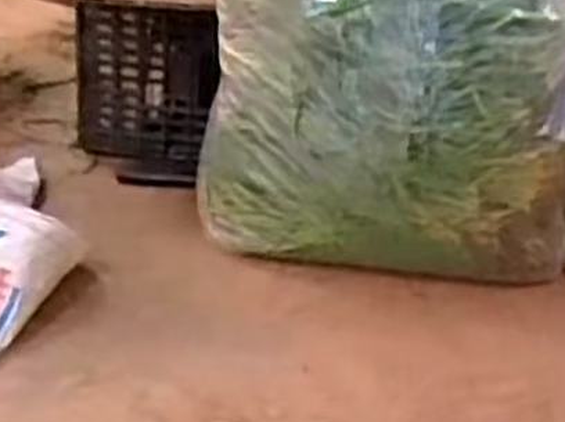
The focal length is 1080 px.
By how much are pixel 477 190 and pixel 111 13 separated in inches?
25.20

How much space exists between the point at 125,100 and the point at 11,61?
0.51 metres

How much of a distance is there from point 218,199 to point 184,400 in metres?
0.37

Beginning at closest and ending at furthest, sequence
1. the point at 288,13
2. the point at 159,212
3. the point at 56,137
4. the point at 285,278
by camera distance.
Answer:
1. the point at 288,13
2. the point at 285,278
3. the point at 159,212
4. the point at 56,137

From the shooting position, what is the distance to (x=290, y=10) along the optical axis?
4.494 ft

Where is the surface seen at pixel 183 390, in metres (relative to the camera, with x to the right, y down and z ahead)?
(-0.117, 0.214, 1.312)

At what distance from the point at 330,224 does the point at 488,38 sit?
0.34 meters

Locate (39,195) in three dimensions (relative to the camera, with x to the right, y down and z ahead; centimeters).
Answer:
(-37.8, -2.5, 172.7)

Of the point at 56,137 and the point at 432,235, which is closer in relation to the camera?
the point at 432,235

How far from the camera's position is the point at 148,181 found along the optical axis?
1.78 metres

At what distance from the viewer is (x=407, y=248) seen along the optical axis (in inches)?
57.52

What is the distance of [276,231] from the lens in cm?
153.2

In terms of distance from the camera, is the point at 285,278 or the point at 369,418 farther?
the point at 285,278

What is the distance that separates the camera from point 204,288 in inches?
59.05

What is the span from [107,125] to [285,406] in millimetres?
766

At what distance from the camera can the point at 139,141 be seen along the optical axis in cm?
189.6

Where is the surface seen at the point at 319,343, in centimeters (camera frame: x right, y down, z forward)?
(4.7, 16.7, 136.7)

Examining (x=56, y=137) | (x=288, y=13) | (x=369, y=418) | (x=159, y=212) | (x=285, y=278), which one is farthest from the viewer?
(x=56, y=137)

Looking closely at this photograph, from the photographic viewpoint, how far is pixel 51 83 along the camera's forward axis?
2.17m

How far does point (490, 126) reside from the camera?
1.39m

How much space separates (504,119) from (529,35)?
0.381ft

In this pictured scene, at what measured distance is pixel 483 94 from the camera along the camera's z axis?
1.38 metres

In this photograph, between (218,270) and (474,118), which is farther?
(218,270)
